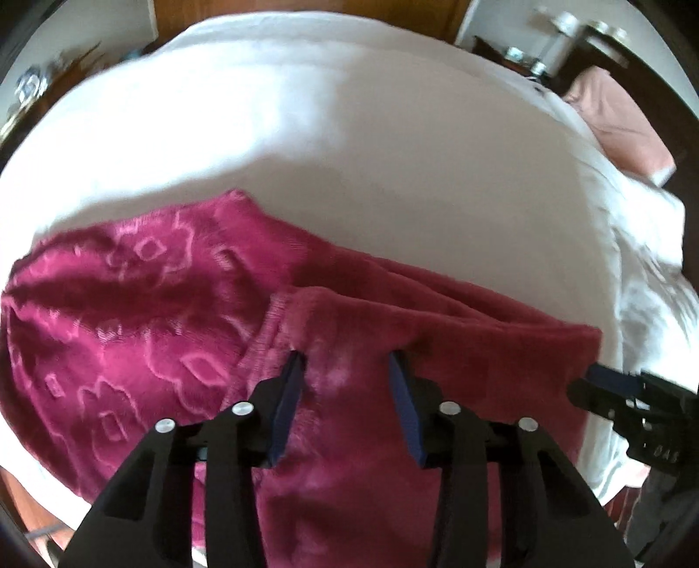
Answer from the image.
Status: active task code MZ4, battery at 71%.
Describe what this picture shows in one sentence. A robot gripper reaches over a dark red blanket spread across a bed with white sheets, with a pink pillow near the headboard and another gripper at the right edge.
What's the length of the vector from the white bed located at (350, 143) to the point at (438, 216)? about 0.122 meters
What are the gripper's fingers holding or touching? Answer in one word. Blanket
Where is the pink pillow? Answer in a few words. On the bed, by the headboard
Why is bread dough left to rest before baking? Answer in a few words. So the yeast can make it rise
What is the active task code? The task code is MZ4
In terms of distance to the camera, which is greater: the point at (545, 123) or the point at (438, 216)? the point at (545, 123)
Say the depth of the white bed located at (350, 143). about 0.263 meters
